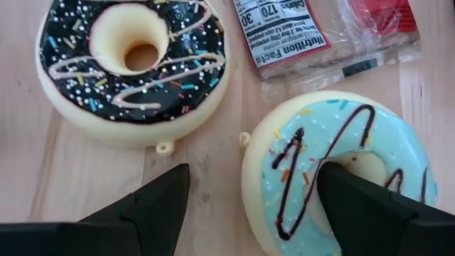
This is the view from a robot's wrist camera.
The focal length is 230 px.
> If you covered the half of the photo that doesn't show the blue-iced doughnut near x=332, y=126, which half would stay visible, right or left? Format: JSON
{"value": "right"}
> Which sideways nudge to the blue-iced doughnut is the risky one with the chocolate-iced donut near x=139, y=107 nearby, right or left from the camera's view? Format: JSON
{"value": "left"}
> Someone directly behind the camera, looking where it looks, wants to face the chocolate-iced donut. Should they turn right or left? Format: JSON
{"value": "left"}
